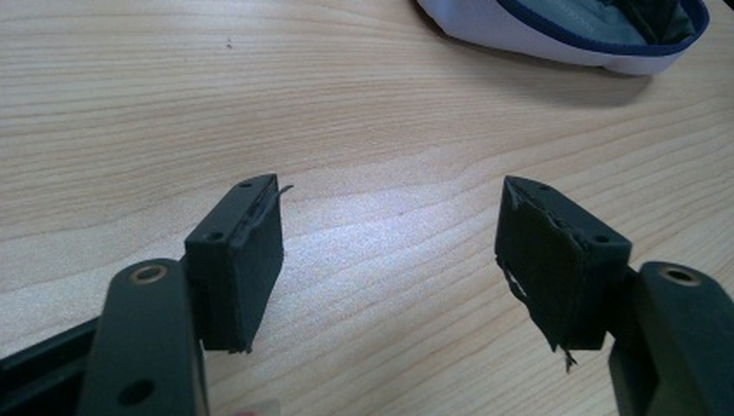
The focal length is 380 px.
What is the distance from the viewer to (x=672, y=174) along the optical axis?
0.777 ft

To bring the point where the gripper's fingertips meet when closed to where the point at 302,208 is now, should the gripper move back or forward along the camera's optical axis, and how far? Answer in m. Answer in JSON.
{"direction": "forward", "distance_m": 0.030}

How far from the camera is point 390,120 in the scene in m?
0.17

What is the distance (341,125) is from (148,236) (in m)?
0.09

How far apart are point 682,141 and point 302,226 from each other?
0.927 feet

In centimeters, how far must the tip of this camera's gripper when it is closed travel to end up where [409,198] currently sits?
5.1

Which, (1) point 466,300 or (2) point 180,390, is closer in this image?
(2) point 180,390

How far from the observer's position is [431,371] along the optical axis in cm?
12.6

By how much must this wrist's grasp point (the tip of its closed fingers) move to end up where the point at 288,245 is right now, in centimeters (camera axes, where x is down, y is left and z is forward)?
(1.7, 3.2, 2.2)

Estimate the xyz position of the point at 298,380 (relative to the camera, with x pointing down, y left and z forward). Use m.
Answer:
(0.051, 0.020, 0.112)

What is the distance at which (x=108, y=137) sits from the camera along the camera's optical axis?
4.95 inches

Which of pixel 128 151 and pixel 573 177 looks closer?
pixel 128 151

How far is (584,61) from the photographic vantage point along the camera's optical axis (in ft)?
0.75

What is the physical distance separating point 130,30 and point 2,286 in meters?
0.10

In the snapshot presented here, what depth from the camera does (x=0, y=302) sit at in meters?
0.10

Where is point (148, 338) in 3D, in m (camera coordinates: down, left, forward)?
(0.019, 0.033, 0.056)

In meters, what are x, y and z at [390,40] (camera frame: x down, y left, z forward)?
(-0.090, -0.012, 0.201)

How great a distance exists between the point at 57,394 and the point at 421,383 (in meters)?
0.10

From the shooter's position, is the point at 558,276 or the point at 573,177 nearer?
the point at 558,276

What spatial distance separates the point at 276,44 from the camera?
17.2 centimetres

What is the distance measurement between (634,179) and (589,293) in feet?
0.62

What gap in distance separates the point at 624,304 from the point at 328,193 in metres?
0.10

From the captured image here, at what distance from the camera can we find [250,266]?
0.262 ft

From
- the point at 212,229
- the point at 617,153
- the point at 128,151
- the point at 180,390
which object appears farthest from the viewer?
the point at 617,153

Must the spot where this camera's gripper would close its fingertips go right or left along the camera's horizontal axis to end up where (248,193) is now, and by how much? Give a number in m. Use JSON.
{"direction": "left", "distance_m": 0.034}

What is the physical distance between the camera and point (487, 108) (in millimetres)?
203

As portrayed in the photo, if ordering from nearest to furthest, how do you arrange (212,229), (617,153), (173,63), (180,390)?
(180,390) < (212,229) < (173,63) < (617,153)
